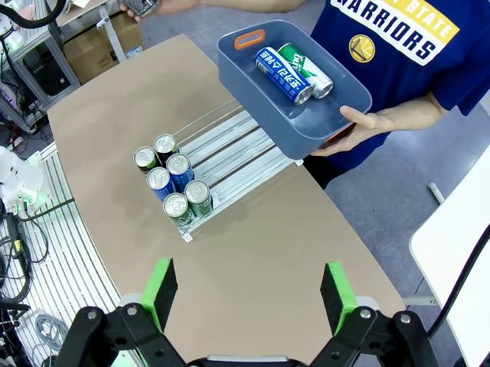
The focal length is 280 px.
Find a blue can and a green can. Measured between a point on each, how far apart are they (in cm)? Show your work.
Blue can: at (179, 167), depth ≈ 58.3 cm
Green can: at (197, 194), depth ≈ 56.6 cm
Offset in the image plane ≈ 7.2 cm
Depth offset = 58.3 - 56.6 = 1.7 cm
Straight-line distance = sqrt(offset in the image plane^2 + depth offset^2) = sqrt(7.2^2 + 1.7^2) = 7.4 cm
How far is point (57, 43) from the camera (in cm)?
137.2
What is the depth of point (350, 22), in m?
0.49
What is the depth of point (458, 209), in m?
0.74
